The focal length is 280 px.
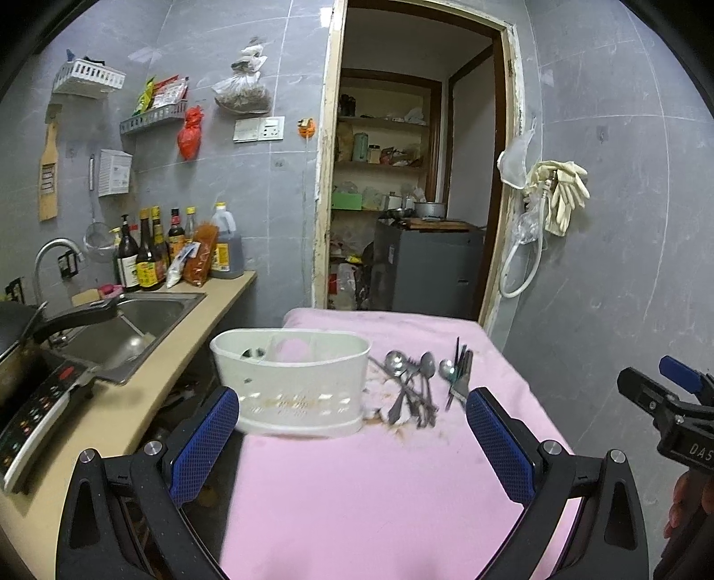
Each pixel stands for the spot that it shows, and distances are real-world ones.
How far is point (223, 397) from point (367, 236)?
2.111 m

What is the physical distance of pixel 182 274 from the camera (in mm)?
770

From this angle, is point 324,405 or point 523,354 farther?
point 523,354

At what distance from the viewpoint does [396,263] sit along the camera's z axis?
130.6 cm

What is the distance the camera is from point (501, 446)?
0.073m

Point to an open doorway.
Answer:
(415, 201)

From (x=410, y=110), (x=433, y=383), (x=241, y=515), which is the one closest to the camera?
(x=241, y=515)

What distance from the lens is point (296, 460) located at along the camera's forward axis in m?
0.292

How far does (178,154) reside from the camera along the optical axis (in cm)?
70.7

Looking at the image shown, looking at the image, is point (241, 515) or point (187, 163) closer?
point (241, 515)

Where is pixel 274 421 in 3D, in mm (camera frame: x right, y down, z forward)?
(-97, 138, 312)

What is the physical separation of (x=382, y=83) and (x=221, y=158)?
1.677m

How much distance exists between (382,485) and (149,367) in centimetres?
43.1

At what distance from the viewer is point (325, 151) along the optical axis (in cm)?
77.7

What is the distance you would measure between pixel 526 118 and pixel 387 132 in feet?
4.602

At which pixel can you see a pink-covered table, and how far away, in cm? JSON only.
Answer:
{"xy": [379, 486], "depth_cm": 26.5}

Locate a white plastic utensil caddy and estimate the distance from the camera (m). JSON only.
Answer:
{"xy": [295, 384], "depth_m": 0.286}

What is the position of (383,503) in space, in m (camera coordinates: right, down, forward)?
(0.034, 0.211, 0.244)

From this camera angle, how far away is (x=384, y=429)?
349 mm

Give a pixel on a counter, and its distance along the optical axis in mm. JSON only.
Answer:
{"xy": [147, 393], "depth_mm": 334}

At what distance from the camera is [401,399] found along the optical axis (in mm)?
405
